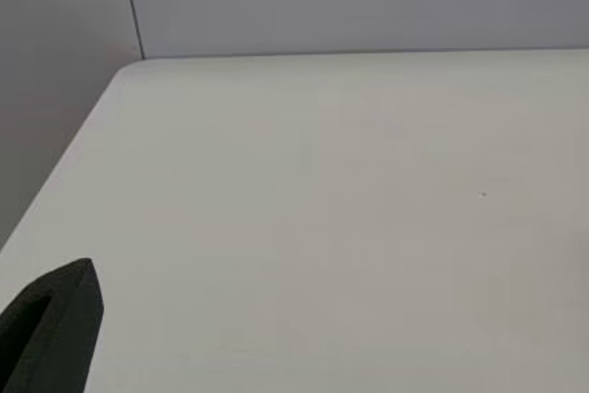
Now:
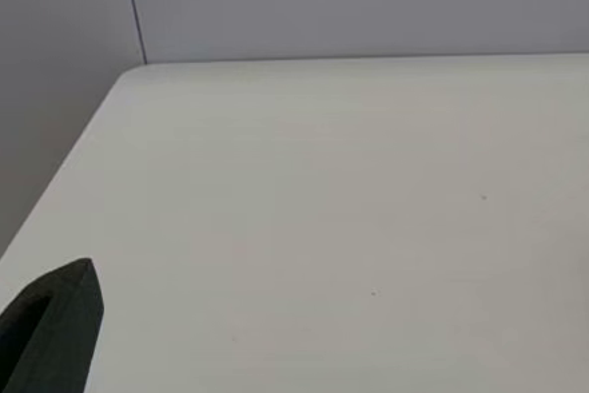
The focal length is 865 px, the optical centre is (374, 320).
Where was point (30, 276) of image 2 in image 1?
[30, 276]
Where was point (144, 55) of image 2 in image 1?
[142, 50]
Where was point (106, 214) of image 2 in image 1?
[104, 210]
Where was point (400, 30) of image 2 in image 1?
[399, 25]
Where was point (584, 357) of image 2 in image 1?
[585, 356]
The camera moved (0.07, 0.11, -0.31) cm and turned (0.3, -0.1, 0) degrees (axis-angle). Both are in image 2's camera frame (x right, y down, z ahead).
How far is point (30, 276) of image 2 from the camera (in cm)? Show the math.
Match in image 1: (30, 276)
Lens distortion: small
Without the rotation = (30, 276) rotated by (-0.3, 0.1, 0) degrees = (32, 281)
Shift in y = 281 - 276 = 5 px, too small to triangulate
Depth ≈ 50.4 cm
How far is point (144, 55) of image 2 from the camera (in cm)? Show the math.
Match in image 1: (142, 50)
Lens distortion: small
Without the rotation = (142, 50) rotated by (-0.3, 0.1, 0) degrees = (144, 55)
Shift in x = 144 - 144 = 0 px, too small to triangulate
Depth ≈ 75.3 cm
